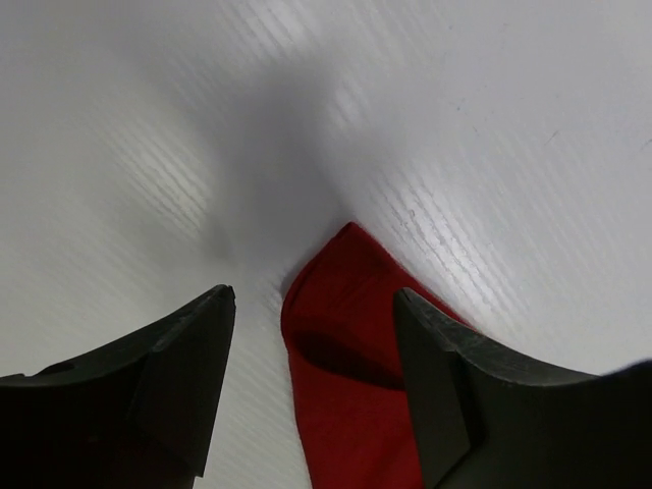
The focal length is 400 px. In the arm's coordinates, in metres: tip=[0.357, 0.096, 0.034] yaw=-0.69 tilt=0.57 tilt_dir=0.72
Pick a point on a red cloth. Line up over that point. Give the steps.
Red cloth: pixel (336, 316)
Going straight down, the gripper lands at: (310, 274)
Gap right in the picture ≈ 0.012 m
Gap up in the picture ≈ -0.020 m
Picture right, in the arm's axes = (cos(yaw), sin(yaw)) = (cos(-0.69), sin(-0.69)) = (0.771, -0.637)
Picture up, in the arm's axes = (-sin(yaw), cos(yaw)) = (0.637, 0.771)
Move = gap right × picture right + gap up × picture up = 0.012 × (0.771, -0.637) + (-0.020) × (0.637, 0.771) = (-0.003, -0.023) m
New position = tip + move = (0.357, 0.096) + (-0.003, -0.023) = (0.354, 0.073) m
Length of the move = √((-0.003)² + (-0.023)²) = 0.023 m
Lined up before the move (within 0.02 m)? 0.023 ≥ 0.02, so no
